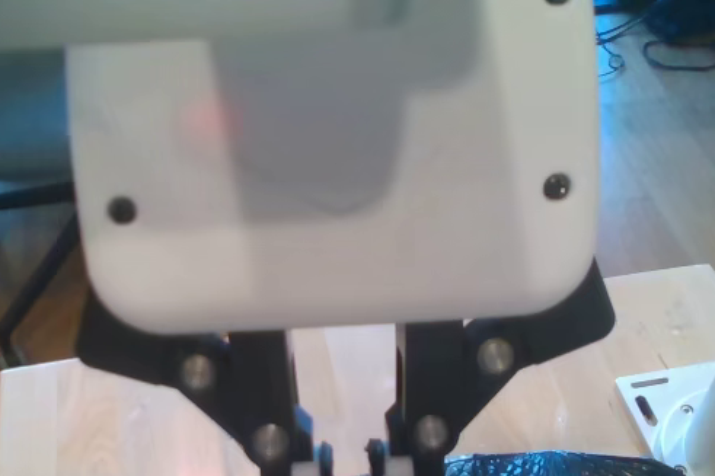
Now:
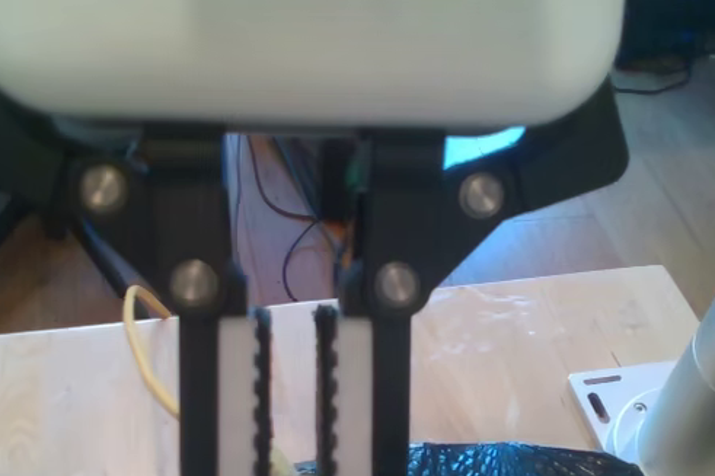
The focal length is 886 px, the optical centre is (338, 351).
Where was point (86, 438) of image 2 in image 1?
[160, 454]
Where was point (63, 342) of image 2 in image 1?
hidden
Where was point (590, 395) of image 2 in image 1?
[638, 398]
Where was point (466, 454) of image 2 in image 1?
[515, 464]
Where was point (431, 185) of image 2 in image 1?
moved
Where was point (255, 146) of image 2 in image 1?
hidden
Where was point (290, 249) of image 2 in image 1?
hidden
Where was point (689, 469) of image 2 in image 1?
out of view
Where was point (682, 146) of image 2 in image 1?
out of view
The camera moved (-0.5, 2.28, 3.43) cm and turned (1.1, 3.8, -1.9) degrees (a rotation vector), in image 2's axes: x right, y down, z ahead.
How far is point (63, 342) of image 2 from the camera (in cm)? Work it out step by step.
In image 1: hidden, so can't triangulate
Estimated depth ~ 66.0 cm
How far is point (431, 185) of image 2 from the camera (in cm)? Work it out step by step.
In image 1: it moved, so can't triangulate
Estimated depth ~ 13.2 cm
